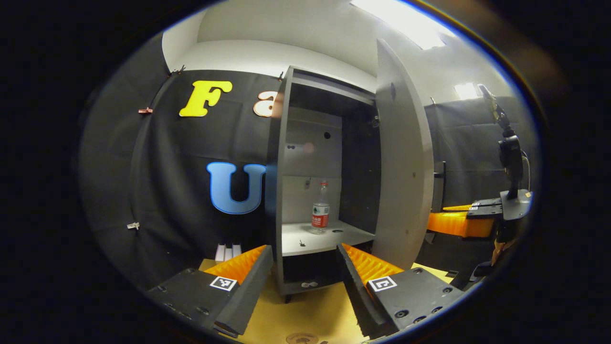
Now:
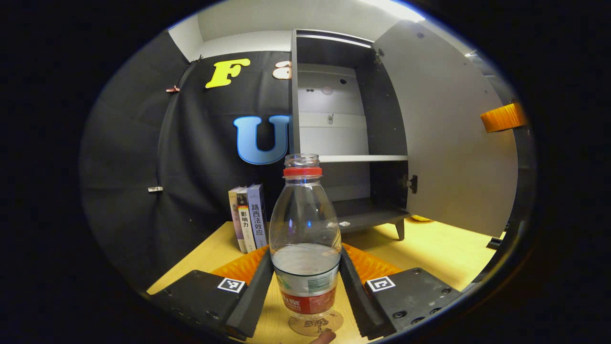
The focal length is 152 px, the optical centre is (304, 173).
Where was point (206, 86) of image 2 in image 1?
[180, 113]
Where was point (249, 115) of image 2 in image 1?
[224, 161]
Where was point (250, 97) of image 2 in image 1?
[226, 137]
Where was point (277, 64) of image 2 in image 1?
[260, 94]
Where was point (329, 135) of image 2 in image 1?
[304, 196]
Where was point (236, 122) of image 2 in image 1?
[209, 167]
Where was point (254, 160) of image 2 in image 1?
[227, 209]
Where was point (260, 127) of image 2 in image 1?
[235, 176]
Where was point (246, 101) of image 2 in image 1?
[221, 142]
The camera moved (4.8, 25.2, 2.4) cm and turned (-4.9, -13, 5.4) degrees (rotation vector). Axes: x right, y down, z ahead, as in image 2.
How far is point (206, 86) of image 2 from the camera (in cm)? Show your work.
Match in image 1: (180, 113)
Lens distortion: too large to triangulate
Estimated depth ≈ 67.1 cm
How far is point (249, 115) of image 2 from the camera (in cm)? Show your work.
Match in image 1: (224, 161)
Lens distortion: too large to triangulate
Estimated depth ≈ 75.0 cm
